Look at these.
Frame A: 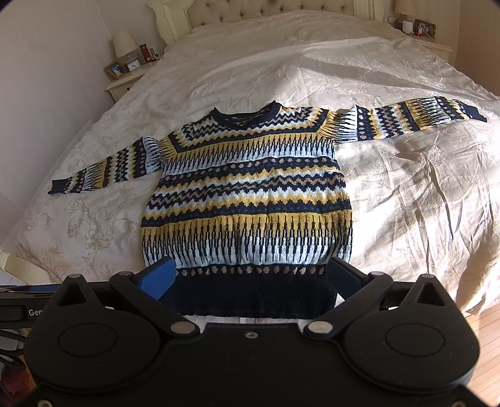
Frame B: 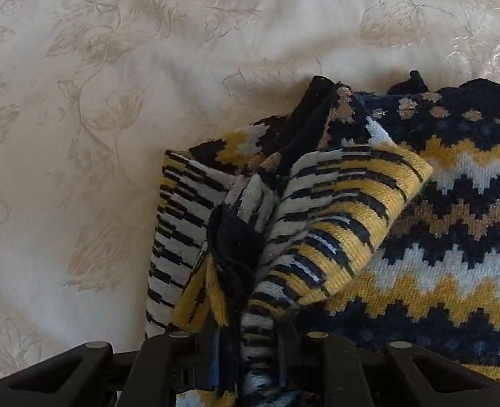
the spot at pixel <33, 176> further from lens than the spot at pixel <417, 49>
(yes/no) yes
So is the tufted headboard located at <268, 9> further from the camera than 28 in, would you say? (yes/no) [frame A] yes
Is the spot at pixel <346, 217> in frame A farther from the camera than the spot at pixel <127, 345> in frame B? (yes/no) yes
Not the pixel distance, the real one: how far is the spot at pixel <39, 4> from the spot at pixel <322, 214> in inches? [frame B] 18.4 in
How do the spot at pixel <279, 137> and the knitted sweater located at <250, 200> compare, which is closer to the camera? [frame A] the knitted sweater located at <250, 200>
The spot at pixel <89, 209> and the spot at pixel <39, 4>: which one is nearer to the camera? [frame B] the spot at pixel <89, 209>
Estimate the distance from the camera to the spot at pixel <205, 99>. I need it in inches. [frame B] 10.2 in
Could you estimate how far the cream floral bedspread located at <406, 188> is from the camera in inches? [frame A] 13.9 in
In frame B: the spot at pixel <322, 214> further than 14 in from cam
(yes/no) no
